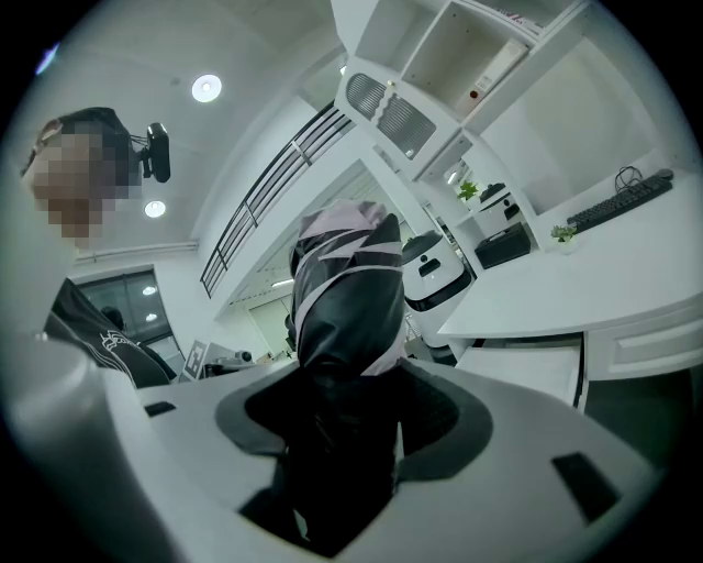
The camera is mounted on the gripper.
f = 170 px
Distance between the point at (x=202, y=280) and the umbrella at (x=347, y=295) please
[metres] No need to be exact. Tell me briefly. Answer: approx 5.63 m
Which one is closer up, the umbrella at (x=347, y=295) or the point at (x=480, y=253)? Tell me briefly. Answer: Going with the umbrella at (x=347, y=295).
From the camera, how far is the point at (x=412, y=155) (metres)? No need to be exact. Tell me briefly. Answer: Close to 0.56 m.
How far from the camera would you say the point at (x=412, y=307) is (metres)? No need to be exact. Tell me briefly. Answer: Looks like 1.24 m.
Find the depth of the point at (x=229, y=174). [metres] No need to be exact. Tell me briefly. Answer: The depth is 2.98 m.
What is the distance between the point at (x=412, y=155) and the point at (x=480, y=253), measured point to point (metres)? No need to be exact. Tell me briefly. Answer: My estimate is 0.49 m.
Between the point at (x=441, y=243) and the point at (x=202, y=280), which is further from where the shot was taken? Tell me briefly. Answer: The point at (x=202, y=280), by depth.
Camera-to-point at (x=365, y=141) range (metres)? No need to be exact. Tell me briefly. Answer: Approximately 1.80 m.
